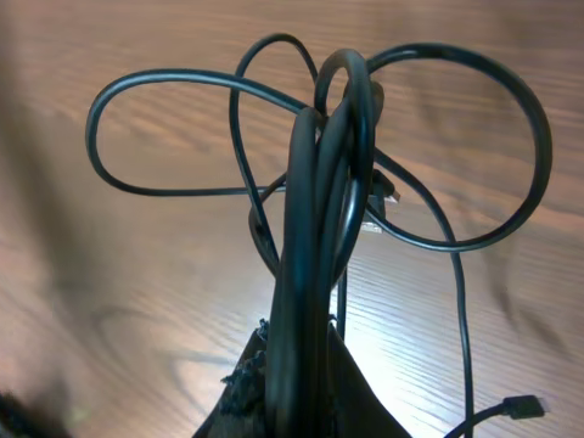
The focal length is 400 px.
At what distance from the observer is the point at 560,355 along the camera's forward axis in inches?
10.72

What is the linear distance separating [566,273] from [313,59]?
0.255m

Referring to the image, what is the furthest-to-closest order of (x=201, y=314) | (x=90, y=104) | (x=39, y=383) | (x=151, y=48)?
(x=39, y=383), (x=90, y=104), (x=151, y=48), (x=201, y=314)

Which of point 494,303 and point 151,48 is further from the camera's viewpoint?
point 151,48

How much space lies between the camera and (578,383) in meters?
0.268

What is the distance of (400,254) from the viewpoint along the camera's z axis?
314mm

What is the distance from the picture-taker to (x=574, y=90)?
0.885 feet

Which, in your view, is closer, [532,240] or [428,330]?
[532,240]

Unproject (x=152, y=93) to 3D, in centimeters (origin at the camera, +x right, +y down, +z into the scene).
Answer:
(-14.9, -13.5, 41.8)

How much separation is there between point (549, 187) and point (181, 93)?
1.101 ft

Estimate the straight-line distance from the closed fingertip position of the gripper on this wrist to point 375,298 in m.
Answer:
0.240

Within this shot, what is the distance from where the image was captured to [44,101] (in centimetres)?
49.0

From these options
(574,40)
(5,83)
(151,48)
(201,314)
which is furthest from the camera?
(5,83)

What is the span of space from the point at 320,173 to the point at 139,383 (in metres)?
0.425

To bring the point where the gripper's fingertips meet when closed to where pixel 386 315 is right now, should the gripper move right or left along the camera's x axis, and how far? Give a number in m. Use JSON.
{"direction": "right", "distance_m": 0.078}

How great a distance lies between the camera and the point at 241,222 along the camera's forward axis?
1.223 feet

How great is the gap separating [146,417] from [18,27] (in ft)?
1.718

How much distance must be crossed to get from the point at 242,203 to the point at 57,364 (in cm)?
32.7

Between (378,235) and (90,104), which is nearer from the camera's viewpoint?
(378,235)

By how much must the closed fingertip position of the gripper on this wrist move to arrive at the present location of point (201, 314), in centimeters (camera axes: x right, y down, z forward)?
(-8.8, 6.1, 29.6)

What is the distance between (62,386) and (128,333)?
0.437 feet

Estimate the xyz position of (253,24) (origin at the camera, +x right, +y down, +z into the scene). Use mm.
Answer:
(-36, -183, 370)

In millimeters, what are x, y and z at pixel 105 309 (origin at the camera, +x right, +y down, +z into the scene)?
(-213, 103, 444)

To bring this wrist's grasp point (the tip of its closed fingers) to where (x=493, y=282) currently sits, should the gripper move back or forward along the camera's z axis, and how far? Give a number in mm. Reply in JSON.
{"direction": "forward", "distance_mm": 194}

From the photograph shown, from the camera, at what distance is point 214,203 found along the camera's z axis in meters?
0.385

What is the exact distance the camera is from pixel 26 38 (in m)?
0.506

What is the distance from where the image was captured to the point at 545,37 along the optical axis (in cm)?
27.7
